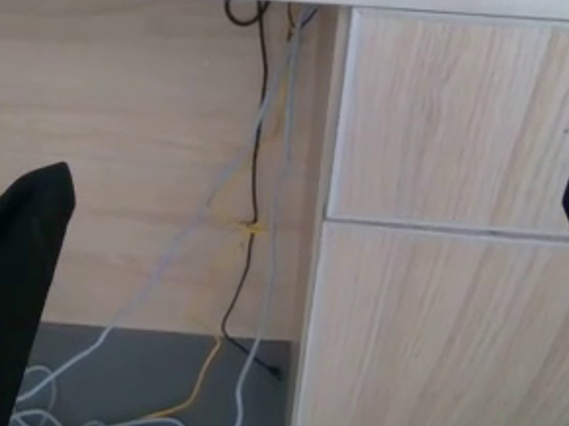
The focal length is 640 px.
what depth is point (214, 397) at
about 47.7 inches

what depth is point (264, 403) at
about 47.6 inches

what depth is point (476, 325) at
about 17.8 inches

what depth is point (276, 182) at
about 40.1 inches

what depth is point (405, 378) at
about 19.7 inches

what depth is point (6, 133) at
about 40.0 inches

